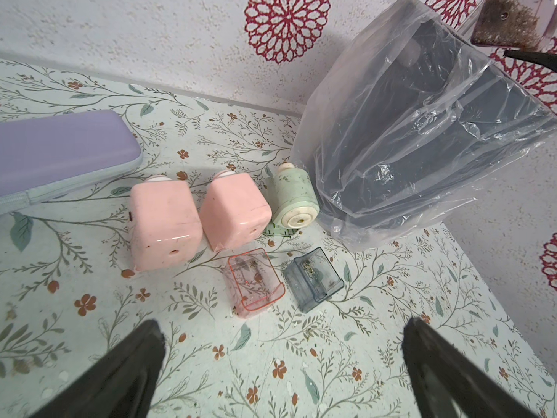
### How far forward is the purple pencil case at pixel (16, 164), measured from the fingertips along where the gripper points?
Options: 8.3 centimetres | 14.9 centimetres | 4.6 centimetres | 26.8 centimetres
14.9 centimetres

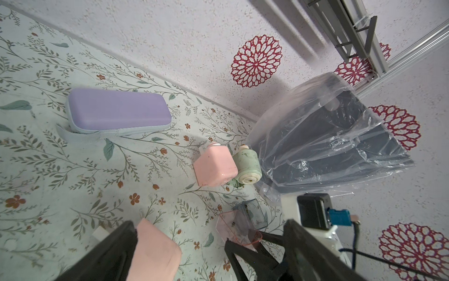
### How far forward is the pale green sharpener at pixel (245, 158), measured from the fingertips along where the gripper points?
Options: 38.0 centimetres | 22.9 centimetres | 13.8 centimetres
22.9 centimetres

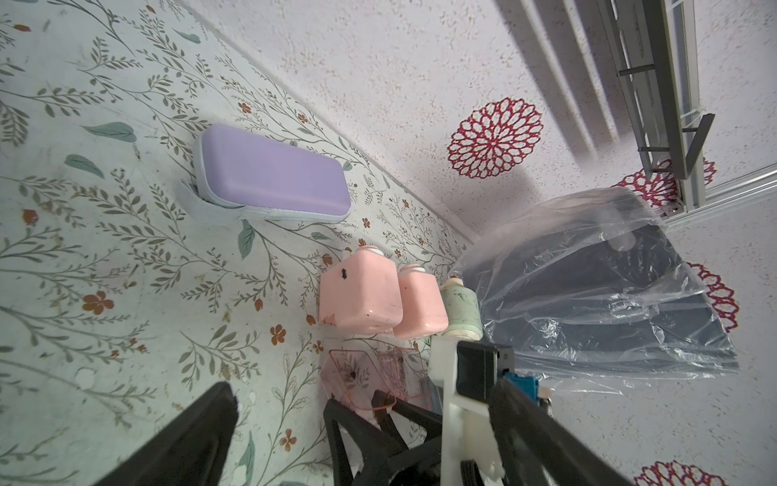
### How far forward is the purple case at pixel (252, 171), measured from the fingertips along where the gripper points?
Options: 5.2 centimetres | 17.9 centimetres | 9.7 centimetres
17.9 centimetres

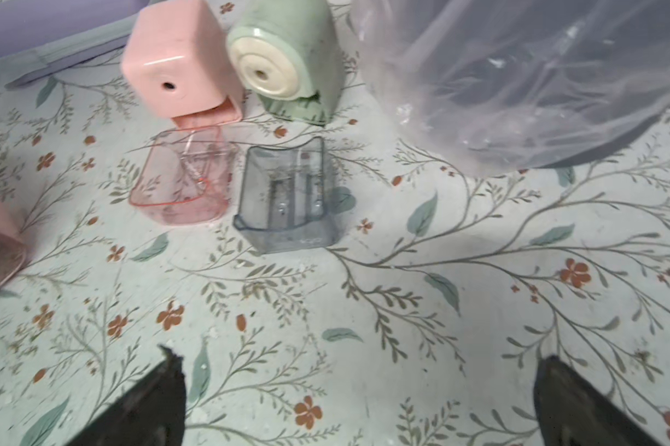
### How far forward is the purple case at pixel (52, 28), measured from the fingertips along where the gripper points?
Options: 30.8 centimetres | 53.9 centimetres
30.8 centimetres

